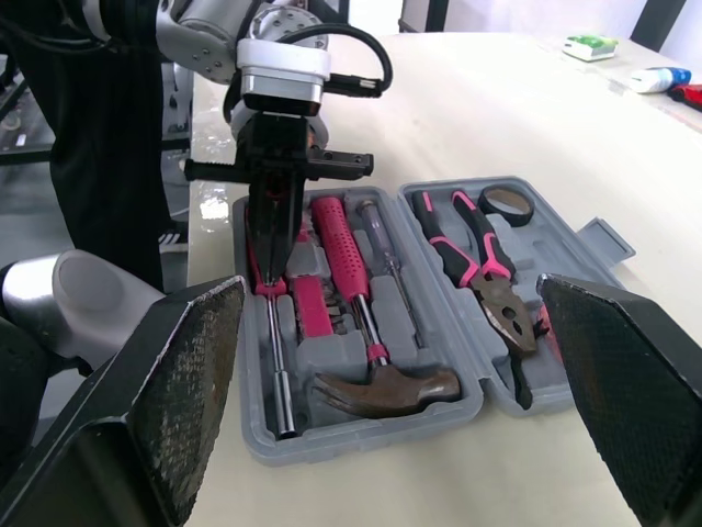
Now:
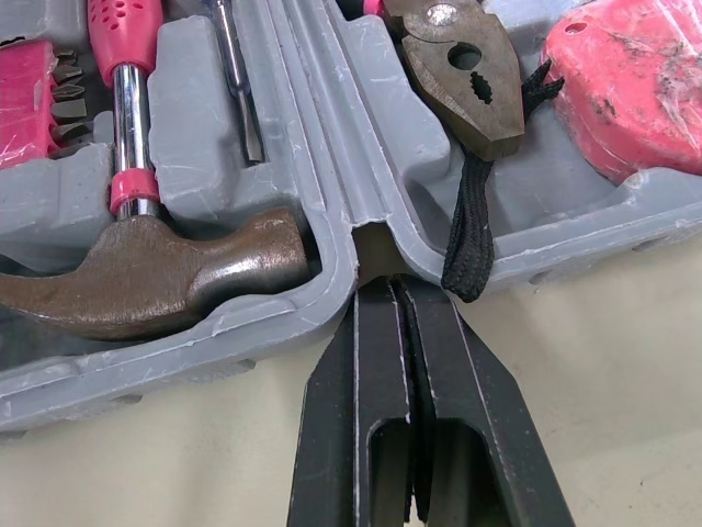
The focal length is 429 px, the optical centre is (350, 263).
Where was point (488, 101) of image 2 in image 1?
[521, 334]
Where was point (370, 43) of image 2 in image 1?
[469, 301]
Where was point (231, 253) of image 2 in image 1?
[430, 383]
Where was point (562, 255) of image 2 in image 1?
[556, 397]
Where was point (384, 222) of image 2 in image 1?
[489, 378]
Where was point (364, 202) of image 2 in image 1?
[480, 370]
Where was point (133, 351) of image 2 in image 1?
[399, 420]
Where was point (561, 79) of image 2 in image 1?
[547, 327]
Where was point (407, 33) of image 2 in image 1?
[483, 298]
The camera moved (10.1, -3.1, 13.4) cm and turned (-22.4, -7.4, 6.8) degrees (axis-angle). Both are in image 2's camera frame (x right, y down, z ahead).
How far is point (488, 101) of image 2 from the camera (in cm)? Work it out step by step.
In image 1: (521, 334)
Lens distortion: small
Corrected for the turn = (521, 334) rotated by (22.4, 7.4, -6.8) degrees = (592, 137)
Shift in x = 592 − 488 = 104 px
Pixels from centre = 592 − 350 = 242 px
Depth = (focal length × move right − pixels from centre × move ahead) ÷ shift = (429 × 10.1 − 242 × 13.4) ÷ 104 = (4332.9 − 3242.8) ÷ 104 = 1090.1 ÷ 104 = 10.5 cm
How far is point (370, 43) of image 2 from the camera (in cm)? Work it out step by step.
In image 1: (469, 301)
Lens distortion: small
Corrected for the turn = (469, 301) rotated by (22.4, 7.4, -6.8) degrees = (533, 107)
Shift in x = 533 − 370 = 163 px
Pixels from centre = 533 − 350 = 183 px
Depth = (focal length × move right − pixels from centre × move ahead) ÷ shift = (429 × 10.1 − 183 × 13.4) ÷ 163 = (4332.9 − 2452.2) ÷ 163 = 1880.7 ÷ 163 = 11.5 cm
